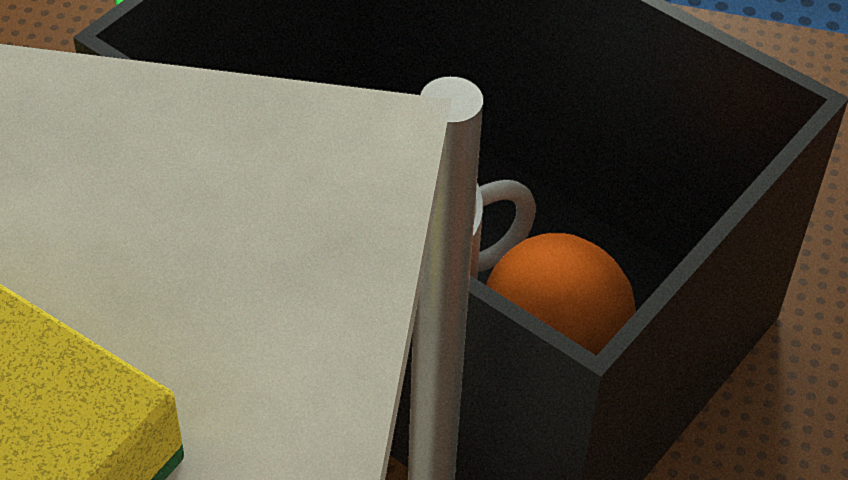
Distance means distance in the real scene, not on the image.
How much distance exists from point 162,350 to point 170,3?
14.07 inches

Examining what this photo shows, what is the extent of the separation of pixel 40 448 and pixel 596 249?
1.377ft

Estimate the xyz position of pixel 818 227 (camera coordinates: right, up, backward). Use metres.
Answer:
(0.222, 0.007, -0.930)

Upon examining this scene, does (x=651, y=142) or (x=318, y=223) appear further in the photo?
(x=651, y=142)

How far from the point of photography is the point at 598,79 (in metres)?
0.852

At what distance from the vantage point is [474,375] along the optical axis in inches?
28.43

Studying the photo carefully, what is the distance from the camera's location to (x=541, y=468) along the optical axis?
0.735m

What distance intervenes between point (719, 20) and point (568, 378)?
1.408 feet

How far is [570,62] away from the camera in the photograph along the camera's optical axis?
858mm

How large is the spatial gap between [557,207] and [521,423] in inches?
9.18

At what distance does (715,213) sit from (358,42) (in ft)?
0.802

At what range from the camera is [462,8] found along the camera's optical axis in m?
0.888

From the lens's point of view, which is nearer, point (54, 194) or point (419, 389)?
point (54, 194)

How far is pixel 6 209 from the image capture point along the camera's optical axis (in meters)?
0.516

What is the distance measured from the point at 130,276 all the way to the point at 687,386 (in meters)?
0.369

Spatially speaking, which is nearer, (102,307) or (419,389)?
(102,307)

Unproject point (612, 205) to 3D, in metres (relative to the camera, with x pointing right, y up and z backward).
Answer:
(0.104, 0.019, -0.910)

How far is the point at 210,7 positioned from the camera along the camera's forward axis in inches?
32.89

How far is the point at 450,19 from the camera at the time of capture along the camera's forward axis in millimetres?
901

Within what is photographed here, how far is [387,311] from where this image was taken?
49.5 centimetres

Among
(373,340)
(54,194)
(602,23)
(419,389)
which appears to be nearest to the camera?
(373,340)

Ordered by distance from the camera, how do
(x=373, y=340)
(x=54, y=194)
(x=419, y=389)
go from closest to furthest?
(x=373, y=340) → (x=54, y=194) → (x=419, y=389)

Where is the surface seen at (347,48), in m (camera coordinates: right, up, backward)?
(-0.045, 0.113, -0.972)
